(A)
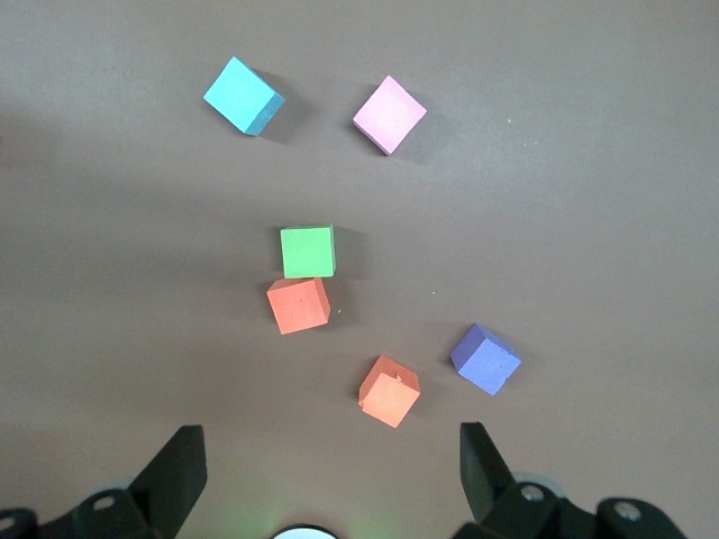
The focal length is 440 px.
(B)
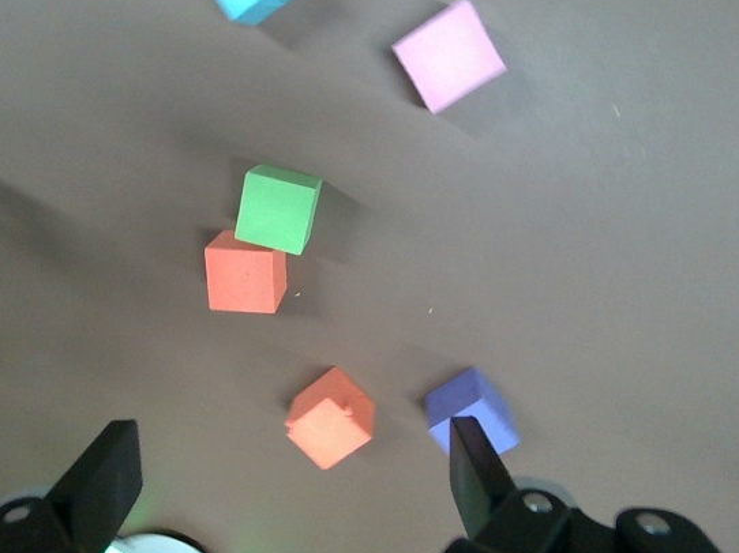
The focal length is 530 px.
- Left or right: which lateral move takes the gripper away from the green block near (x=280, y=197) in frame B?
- Right
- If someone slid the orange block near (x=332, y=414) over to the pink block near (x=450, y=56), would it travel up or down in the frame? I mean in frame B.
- Up
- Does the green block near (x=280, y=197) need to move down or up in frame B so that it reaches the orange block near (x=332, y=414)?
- Down
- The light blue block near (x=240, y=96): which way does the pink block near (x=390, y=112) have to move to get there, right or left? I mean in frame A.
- Left
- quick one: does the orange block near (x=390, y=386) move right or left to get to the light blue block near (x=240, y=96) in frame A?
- Left
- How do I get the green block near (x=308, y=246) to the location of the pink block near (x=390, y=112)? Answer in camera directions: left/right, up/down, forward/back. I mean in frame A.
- Right by 9.6 cm / up by 14.7 cm / back by 3.9 cm
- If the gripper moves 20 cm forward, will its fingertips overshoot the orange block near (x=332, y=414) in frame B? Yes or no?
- No
